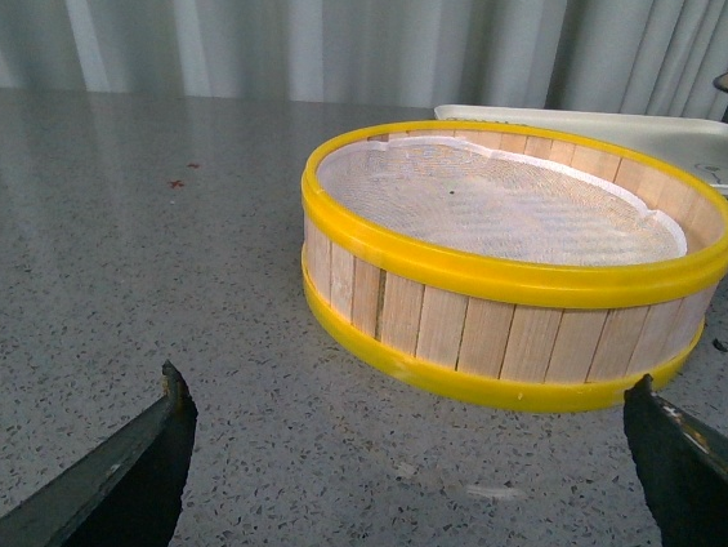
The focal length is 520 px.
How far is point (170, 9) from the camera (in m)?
0.66
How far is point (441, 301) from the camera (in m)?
0.19
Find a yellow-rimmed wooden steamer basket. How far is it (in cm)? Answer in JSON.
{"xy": [469, 327], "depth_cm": 19.4}
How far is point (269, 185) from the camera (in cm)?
42.8
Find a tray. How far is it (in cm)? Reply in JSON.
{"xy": [718, 152], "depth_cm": 58.8}
